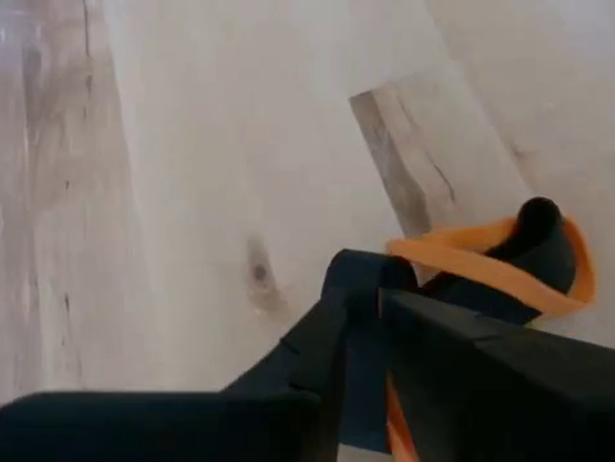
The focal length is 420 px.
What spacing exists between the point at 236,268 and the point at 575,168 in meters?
0.118

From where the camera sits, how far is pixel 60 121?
0.595 ft

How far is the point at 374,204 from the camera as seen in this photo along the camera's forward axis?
0.465 ft

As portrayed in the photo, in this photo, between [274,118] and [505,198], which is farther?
[274,118]

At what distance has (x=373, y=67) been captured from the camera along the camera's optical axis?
6.27 inches

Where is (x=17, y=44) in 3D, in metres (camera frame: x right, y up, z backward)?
(-0.139, 0.089, -0.203)

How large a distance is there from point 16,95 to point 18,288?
0.302ft

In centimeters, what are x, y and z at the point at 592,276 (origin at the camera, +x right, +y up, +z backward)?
(8.4, -1.3, -11.8)

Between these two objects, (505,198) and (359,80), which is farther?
(359,80)

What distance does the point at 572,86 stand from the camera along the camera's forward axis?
0.141 meters

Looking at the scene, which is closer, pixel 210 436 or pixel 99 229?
pixel 210 436

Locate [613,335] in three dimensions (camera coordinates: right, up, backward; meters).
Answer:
(0.088, -0.030, -0.115)

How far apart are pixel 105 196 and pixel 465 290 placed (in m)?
0.136

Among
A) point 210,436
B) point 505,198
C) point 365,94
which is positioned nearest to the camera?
point 210,436

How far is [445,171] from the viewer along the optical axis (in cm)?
14.0

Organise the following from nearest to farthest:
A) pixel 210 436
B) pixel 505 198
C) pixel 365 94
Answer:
pixel 210 436 → pixel 505 198 → pixel 365 94

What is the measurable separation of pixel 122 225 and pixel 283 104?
77 millimetres

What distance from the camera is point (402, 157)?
0.476 feet

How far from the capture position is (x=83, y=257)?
0.157 meters

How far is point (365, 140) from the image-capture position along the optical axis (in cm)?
15.0

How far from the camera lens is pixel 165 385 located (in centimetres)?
13.6

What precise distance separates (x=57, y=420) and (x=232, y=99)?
0.150 meters

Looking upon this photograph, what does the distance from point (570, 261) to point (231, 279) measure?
0.105 meters
